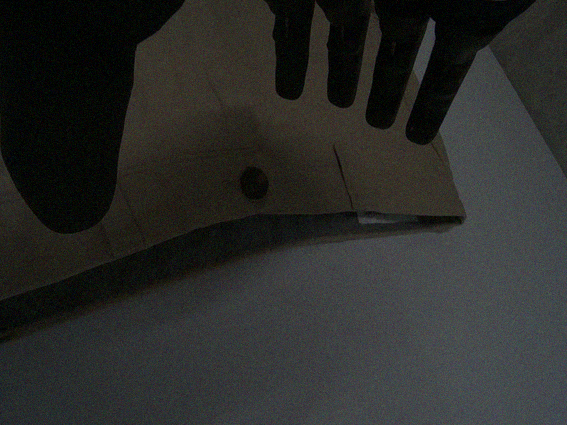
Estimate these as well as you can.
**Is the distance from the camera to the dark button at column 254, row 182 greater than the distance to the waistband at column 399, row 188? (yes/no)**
no

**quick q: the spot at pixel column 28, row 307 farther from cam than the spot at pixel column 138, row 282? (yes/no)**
no

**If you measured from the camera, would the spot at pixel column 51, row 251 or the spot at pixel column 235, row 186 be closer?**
spot at pixel column 51, row 251

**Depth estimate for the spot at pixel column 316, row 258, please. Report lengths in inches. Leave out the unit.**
8.9

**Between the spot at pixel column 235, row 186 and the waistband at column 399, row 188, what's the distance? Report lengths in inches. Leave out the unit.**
5.9

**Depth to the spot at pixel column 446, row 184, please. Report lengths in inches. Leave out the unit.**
12.7

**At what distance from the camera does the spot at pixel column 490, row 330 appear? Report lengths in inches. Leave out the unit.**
11.8

